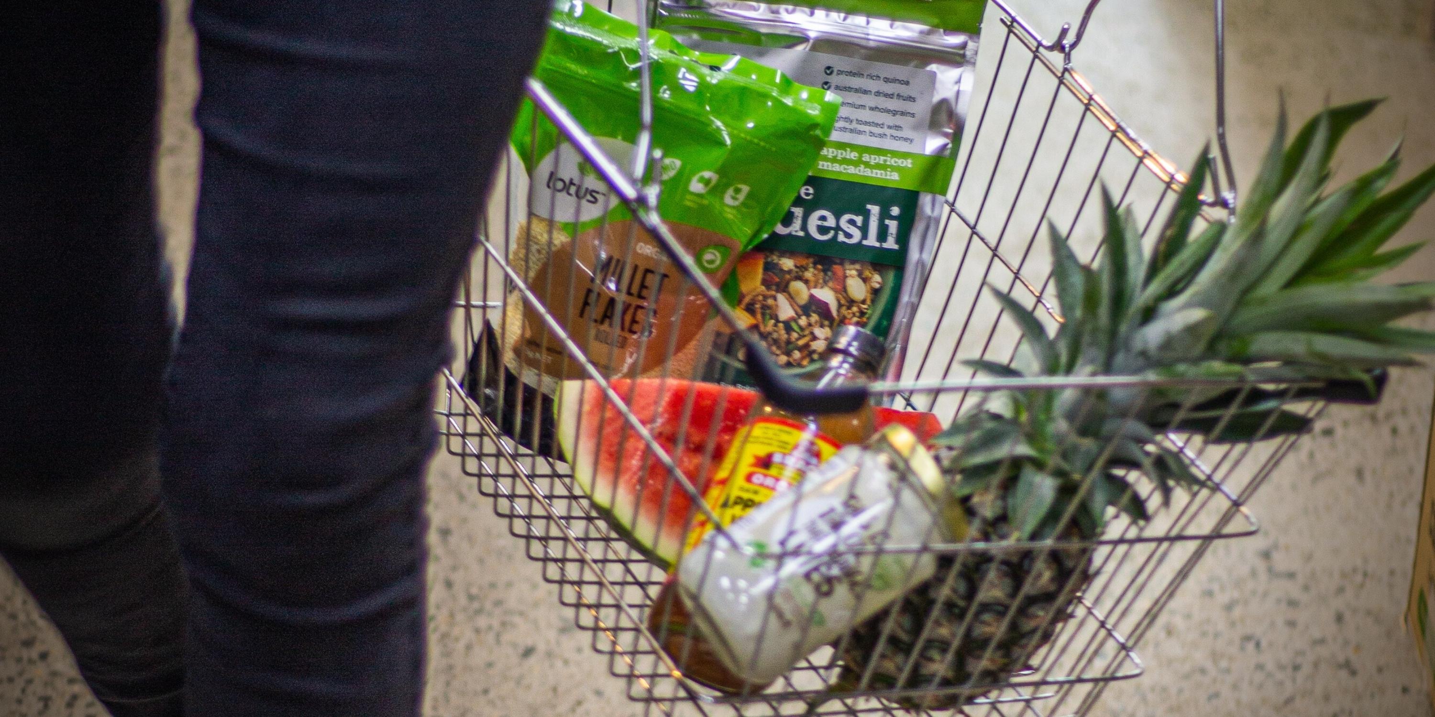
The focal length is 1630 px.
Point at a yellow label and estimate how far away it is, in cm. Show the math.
Pixel: (761, 469)
Endpoints: (688, 534), (815, 428)
Size in the image = √((815 - 688)² + (534 - 428)²) = 165 px
Actual size ≈ 7.6 cm
Distance = focal length · actual size / size in the image = 1630 · 7.6 / 165 = 75.1 cm
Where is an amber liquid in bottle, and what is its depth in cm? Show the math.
Pixel: (765, 481)
Endpoints: (670, 656), (857, 329)
Size in the image = √((857 - 670)² + (656 - 329)²) = 377 px
Actual size ≈ 17.2 cm
Distance = focal length · actual size / size in the image = 1630 · 17.2 / 377 = 74.4 cm
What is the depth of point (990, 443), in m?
0.70
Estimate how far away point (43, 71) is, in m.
0.71
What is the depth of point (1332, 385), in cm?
67.4
